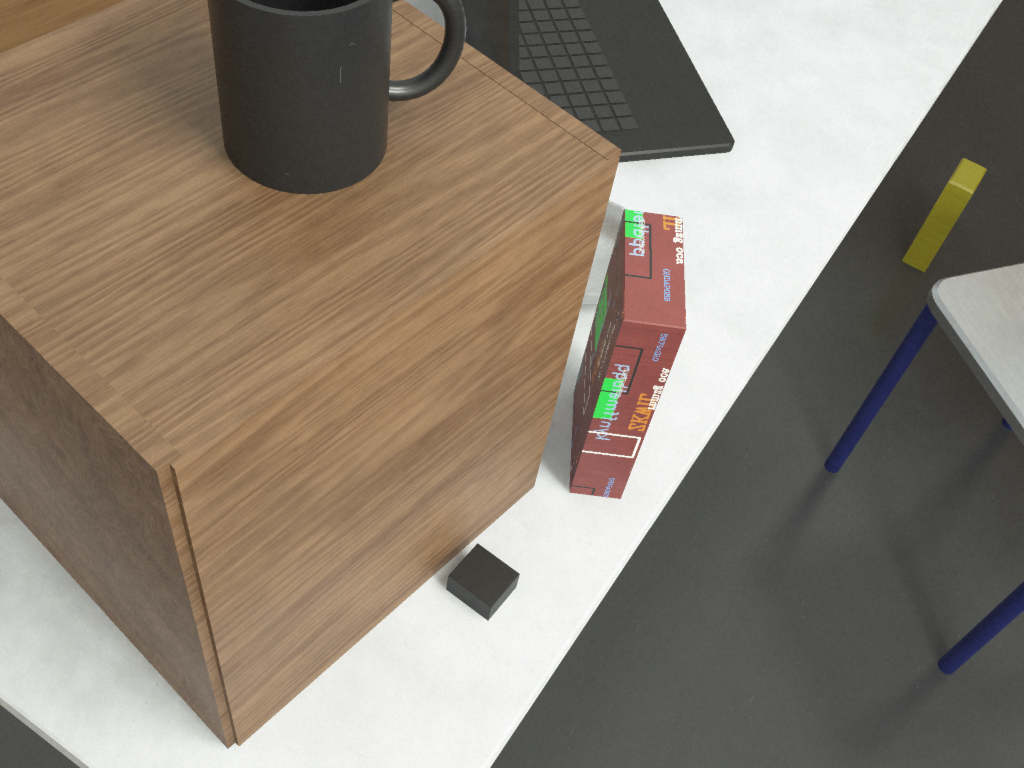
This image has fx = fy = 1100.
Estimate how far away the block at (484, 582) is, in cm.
74.0
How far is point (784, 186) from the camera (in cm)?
103.6
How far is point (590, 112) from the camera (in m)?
1.05
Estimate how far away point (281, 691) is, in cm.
66.6
